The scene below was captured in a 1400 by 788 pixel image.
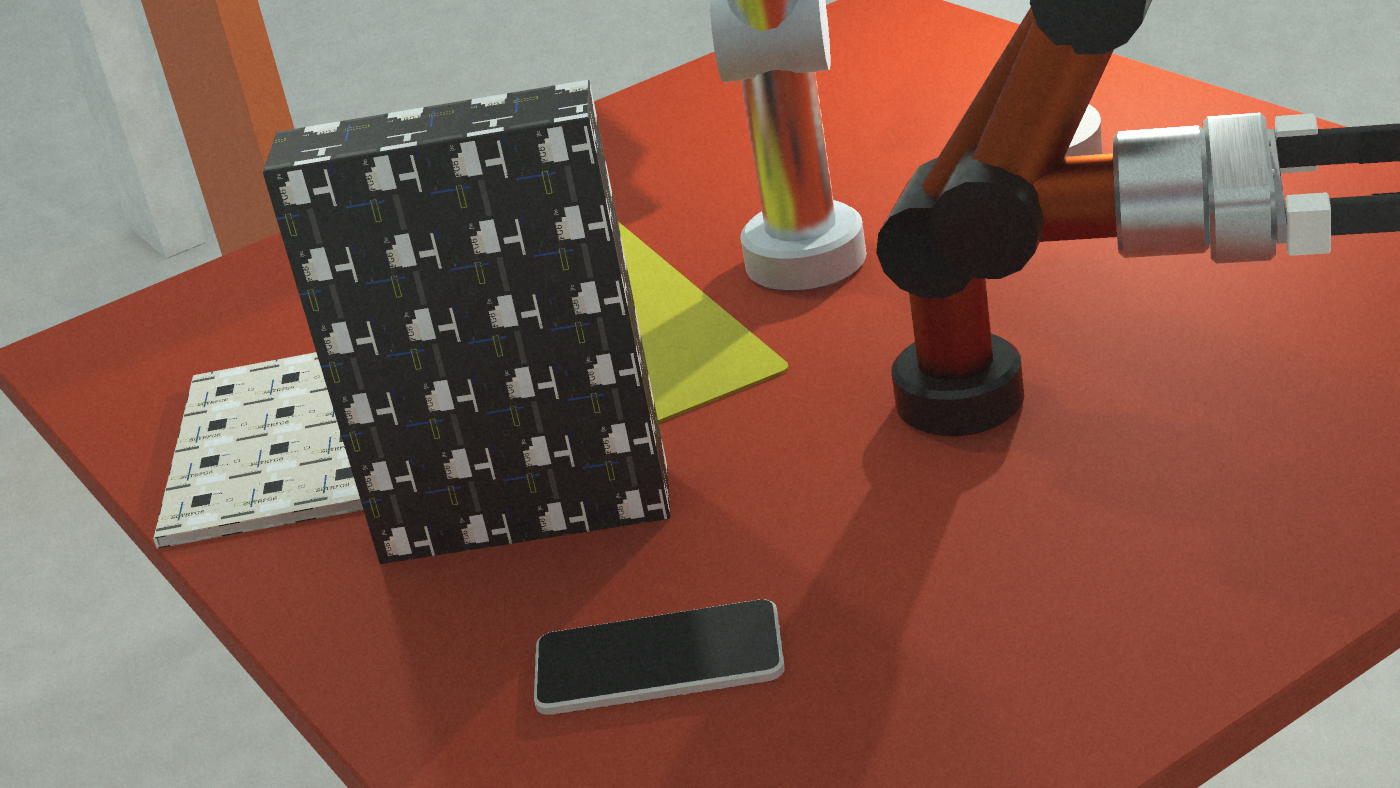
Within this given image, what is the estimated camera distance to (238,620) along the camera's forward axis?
50.09 inches

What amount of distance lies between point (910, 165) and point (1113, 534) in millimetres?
549

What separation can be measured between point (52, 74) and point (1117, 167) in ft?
13.639

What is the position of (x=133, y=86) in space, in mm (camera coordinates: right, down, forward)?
(-1034, -561, 3690)

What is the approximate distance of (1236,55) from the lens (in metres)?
3.864

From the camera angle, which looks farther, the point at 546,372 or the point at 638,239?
the point at 638,239

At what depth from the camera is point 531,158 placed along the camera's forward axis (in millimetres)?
1158

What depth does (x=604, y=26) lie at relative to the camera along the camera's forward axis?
4.538 meters

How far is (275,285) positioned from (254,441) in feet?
0.868

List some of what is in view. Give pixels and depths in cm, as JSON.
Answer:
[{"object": "phone", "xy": [658, 657], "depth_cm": 116.0}, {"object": "book", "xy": [256, 454], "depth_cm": 142.5}]

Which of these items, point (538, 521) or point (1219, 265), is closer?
point (538, 521)

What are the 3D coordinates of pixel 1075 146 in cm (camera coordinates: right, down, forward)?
(28.8, -19.0, 154.9)

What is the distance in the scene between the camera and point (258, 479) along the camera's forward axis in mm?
1396

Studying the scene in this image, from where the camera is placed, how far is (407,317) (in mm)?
1208

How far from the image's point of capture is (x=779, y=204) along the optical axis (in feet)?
4.928

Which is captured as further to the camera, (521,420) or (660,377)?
(660,377)

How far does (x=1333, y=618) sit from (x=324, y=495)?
65.5 centimetres

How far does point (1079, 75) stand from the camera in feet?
3.793
